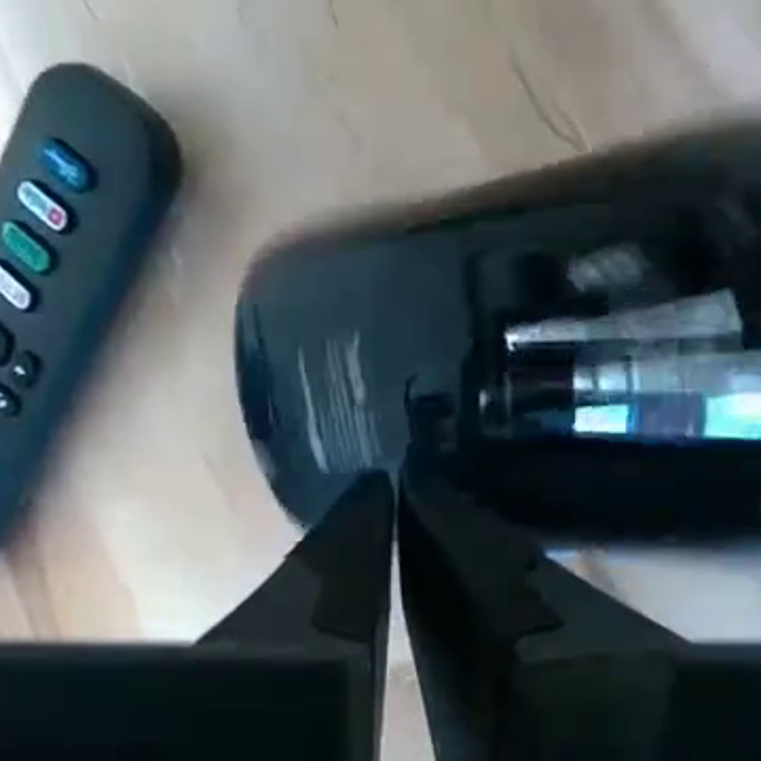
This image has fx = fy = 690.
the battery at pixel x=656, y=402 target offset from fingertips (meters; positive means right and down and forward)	0.033, -0.020, -0.010
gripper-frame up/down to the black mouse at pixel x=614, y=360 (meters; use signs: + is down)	-0.025
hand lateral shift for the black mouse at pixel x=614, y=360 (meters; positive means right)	0.028
